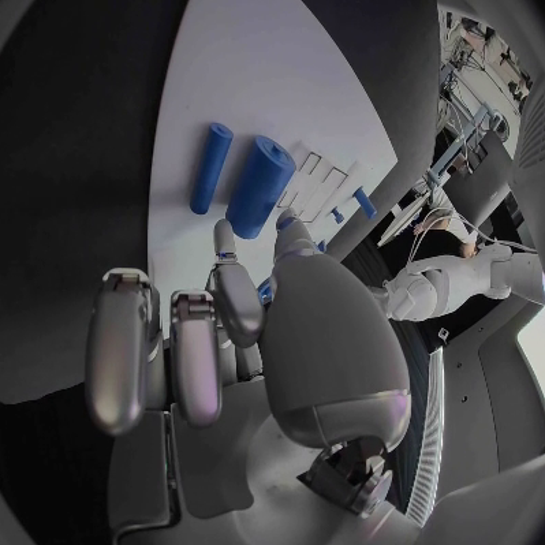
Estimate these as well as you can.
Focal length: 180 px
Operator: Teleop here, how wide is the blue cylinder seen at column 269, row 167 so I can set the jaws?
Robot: 0.031 metres.
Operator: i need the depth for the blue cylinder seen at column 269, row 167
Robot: 0.106 metres.
